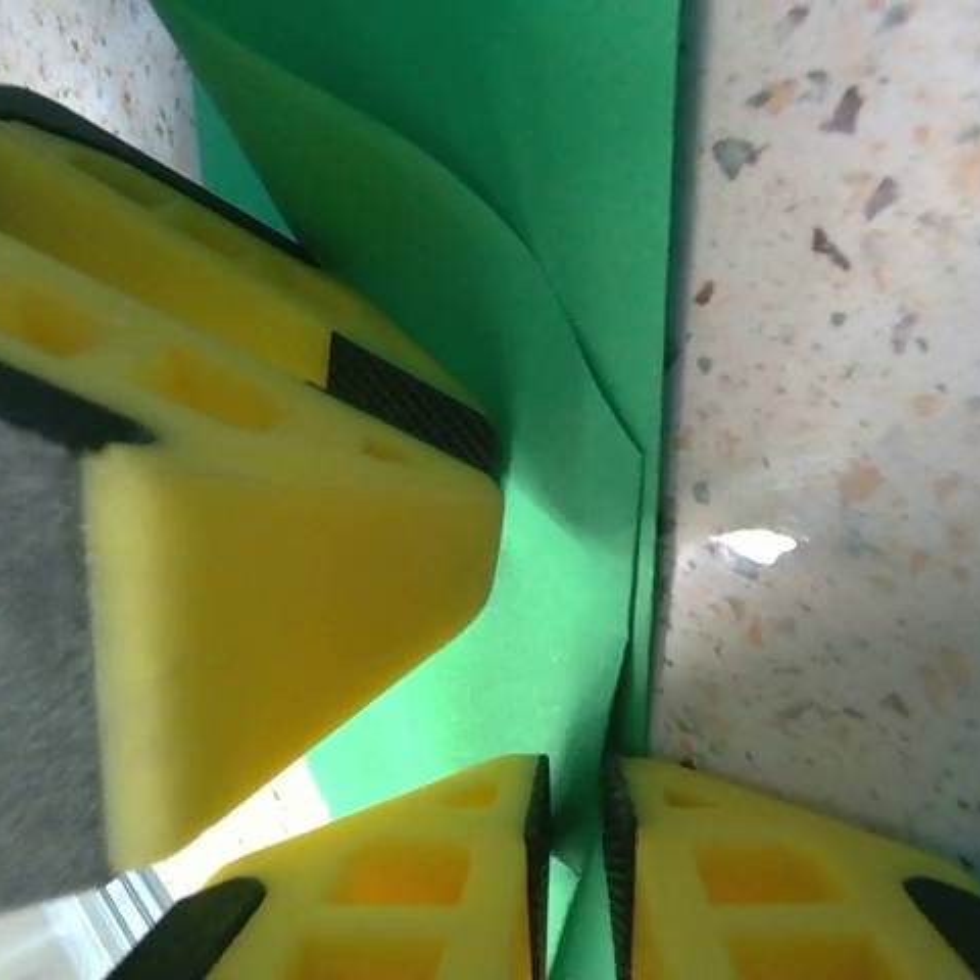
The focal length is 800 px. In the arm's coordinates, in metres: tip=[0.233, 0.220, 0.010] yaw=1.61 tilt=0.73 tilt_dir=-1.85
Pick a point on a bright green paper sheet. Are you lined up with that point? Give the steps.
Bright green paper sheet: pixel (464, 154)
Where the gripper would land if lowered straight down: (582, 793)
Gap right in the image ~ -0.018 m
Gap up in the image ~ 0.072 m
Image right, in the arm's axes = (cos(yaw), sin(yaw)) = (cos(1.61), sin(1.61)) = (-0.039, 0.999)
Image up, in the arm's axes = (-sin(yaw), cos(yaw)) = (-0.999, -0.039)
Move = gap right * image right + gap up * image up = -0.018 * (-0.039, 0.999) + 0.072 * (-0.999, -0.039) = (-0.071, -0.021) m
Target = tip + move = (0.233, 0.220) + (-0.071, -0.021) = (0.162, 0.199) m
Distance to move = sqrt((-0.071)**2 + (-0.021)**2) = 0.074 m
Lined up (within 0.02 m)? 0.074 >= 0.02, so no
